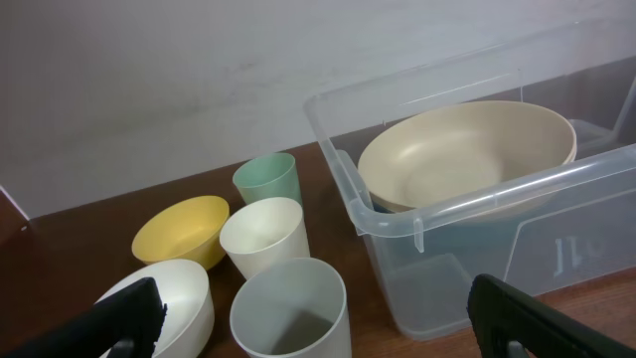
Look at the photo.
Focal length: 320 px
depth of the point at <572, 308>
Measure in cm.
I'd say 24.0 cm.
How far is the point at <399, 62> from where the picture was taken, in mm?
It's about 573 mm away.
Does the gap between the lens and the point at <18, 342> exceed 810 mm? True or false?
false
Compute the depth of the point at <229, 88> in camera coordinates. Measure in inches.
22.1 in.
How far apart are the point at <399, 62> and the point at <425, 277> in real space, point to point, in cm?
Looks like 46.3 cm.
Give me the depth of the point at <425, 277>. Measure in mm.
Close to 206 mm.
